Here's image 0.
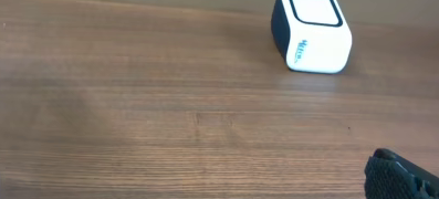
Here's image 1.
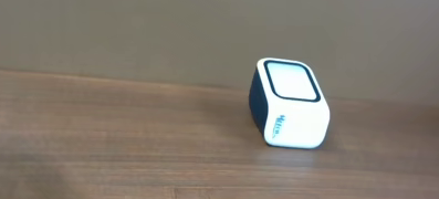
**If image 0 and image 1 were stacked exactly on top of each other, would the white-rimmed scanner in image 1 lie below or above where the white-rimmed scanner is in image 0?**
Below.

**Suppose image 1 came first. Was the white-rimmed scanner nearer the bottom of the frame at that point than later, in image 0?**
Yes.

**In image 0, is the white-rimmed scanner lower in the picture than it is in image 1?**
No.

